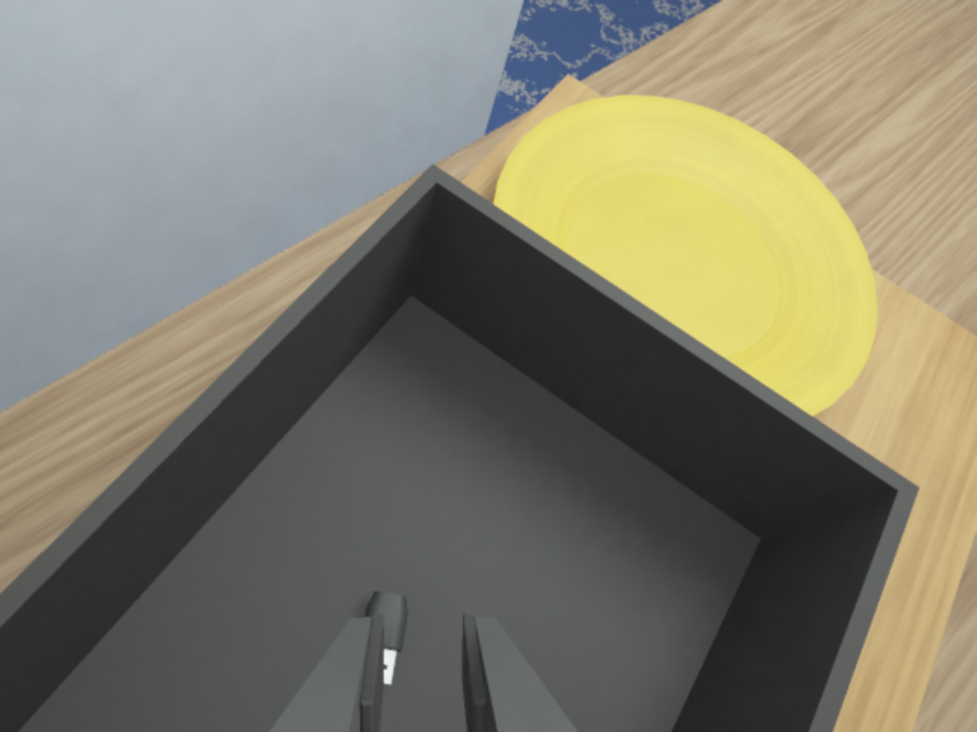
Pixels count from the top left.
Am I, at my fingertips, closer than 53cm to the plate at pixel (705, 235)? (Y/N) Y
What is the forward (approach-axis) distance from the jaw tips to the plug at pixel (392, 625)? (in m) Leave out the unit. 0.120
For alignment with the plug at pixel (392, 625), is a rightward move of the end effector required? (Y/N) N
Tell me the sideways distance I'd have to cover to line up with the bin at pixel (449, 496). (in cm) right by 1.1
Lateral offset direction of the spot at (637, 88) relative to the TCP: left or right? right
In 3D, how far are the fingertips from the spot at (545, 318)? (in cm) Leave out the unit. 17.8
